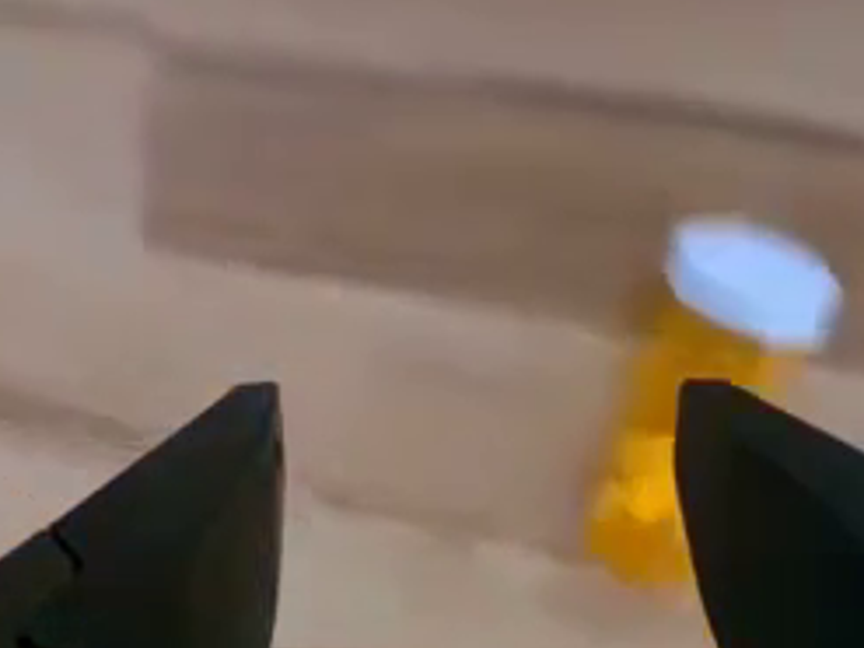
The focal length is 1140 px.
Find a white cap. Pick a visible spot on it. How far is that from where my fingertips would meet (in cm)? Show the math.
Where the fingertips would meet: pixel (499, 424), depth ≈ 10.9 cm
White cap: pixel (753, 281), depth ≈ 18.3 cm
Forward = object depth - fingertip depth = 18.3 - 10.9 = 7.4 cm
Right of the fingertips ≈ 4.8 cm
Down from the fingertips ≈ -1.0 cm
Distance = √(forward² + right² + down²) = √(7.4² + 4.8² + (-1.0)²) = 8.9 cm
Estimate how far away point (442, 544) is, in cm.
23.0
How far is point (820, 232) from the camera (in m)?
0.20
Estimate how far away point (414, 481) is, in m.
0.22
